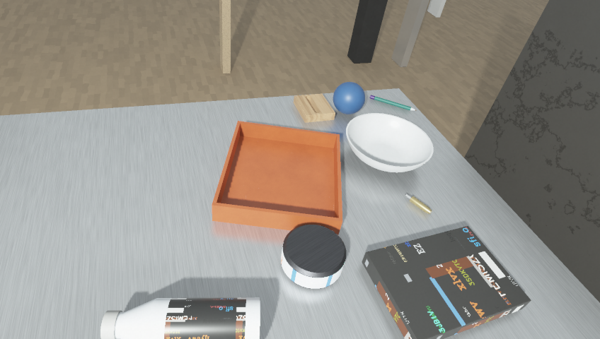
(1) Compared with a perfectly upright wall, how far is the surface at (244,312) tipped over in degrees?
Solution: 88°
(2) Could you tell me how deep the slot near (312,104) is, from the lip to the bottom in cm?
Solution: 0.9 centimetres
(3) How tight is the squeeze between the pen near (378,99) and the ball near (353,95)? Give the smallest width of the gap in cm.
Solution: 5.9 centimetres
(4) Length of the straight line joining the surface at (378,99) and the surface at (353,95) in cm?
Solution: 12.3 centimetres
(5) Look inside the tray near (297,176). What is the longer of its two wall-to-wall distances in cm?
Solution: 19.6 centimetres
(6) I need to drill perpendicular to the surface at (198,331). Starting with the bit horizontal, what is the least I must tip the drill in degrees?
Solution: 49°
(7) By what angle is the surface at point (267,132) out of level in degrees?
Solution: 90°
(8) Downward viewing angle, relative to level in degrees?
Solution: 42°
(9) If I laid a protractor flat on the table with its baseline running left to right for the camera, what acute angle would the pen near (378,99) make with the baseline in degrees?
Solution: 21°
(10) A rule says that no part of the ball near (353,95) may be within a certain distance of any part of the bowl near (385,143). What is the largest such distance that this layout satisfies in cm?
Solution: 3.8 centimetres
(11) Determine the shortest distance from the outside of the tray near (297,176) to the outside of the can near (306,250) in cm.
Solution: 0.9 centimetres
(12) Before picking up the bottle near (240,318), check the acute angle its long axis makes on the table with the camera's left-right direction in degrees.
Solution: 4°
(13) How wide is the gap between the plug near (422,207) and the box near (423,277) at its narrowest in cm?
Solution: 4.9 centimetres
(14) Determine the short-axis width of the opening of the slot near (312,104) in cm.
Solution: 1.3 centimetres
